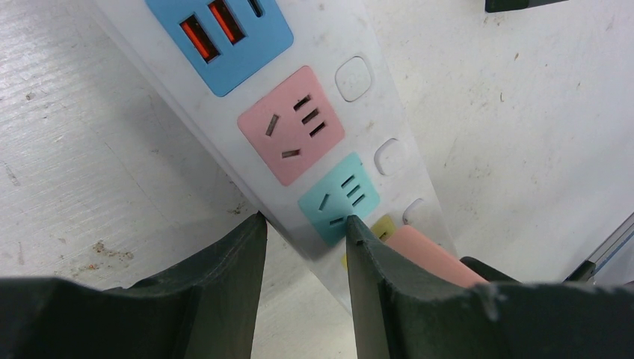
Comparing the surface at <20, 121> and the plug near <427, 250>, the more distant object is the plug near <427, 250>.
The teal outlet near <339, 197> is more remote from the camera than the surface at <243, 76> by 4 centimetres.
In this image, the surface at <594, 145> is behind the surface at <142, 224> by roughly 21 centimetres.
